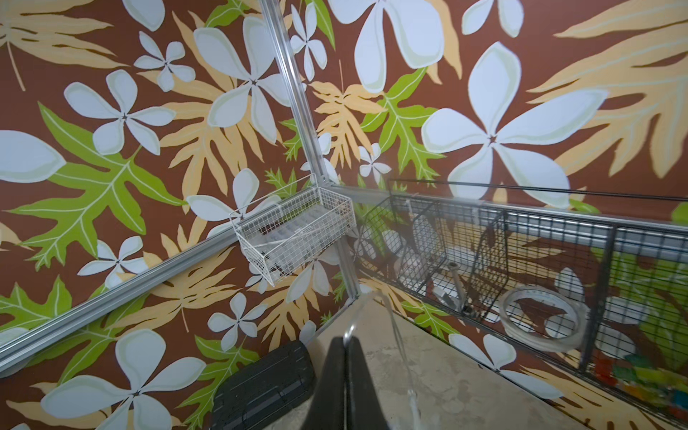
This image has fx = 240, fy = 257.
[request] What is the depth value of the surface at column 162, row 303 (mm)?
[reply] 532 mm
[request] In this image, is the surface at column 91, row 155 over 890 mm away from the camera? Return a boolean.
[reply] false
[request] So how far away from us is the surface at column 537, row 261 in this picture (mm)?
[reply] 388 mm
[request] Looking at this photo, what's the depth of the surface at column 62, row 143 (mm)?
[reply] 406 mm
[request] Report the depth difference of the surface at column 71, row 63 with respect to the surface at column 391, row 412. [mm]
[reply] -133 mm
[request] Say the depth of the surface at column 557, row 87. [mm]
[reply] 282 mm
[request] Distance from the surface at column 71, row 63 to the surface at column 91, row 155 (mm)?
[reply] 139 mm
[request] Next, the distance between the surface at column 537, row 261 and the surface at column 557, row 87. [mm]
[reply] 243 mm
